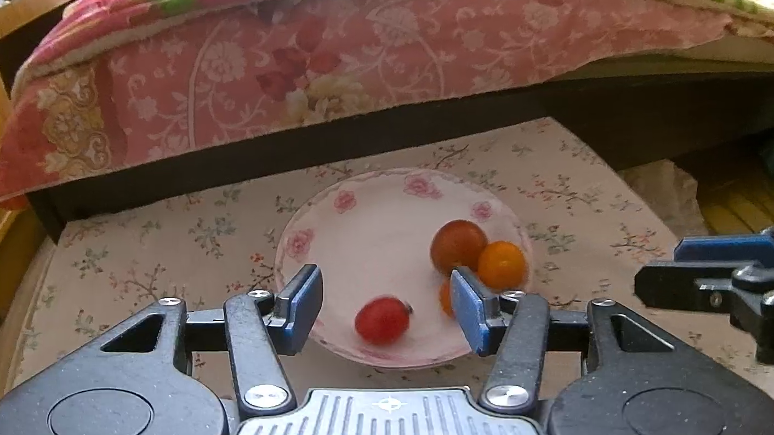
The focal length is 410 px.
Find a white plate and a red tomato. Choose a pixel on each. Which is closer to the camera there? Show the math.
White plate: pixel (367, 229), depth: about 33.0 cm
Red tomato: pixel (382, 321), depth: about 23.8 cm
Comparison: 23.8 < 33.0
Closer to the camera: red tomato
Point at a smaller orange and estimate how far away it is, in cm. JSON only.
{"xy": [501, 261], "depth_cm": 24.8}
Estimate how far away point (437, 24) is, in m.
0.376
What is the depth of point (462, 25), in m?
0.382
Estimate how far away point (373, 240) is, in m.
0.323
